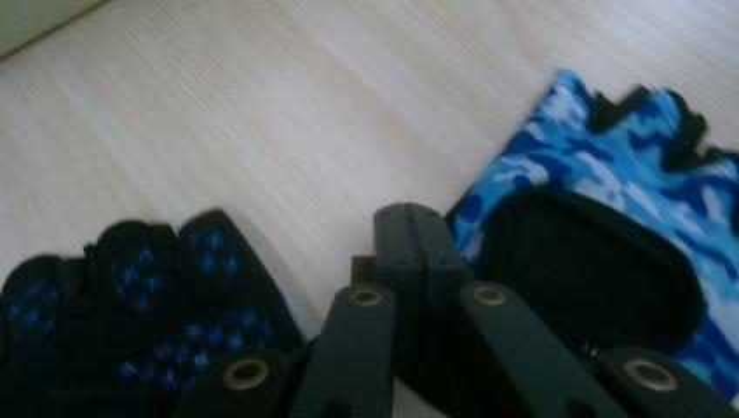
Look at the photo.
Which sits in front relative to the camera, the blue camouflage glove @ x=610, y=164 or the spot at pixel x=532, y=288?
spot at pixel x=532, y=288

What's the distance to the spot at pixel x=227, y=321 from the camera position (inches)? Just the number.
4.1

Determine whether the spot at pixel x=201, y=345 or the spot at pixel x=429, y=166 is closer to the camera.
spot at pixel x=201, y=345

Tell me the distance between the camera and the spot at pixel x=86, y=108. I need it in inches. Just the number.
5.3

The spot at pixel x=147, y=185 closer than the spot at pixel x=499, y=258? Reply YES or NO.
NO

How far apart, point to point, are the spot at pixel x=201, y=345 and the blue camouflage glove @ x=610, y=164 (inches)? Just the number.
5.4

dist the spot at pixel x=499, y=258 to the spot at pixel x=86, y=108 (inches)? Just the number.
5.8

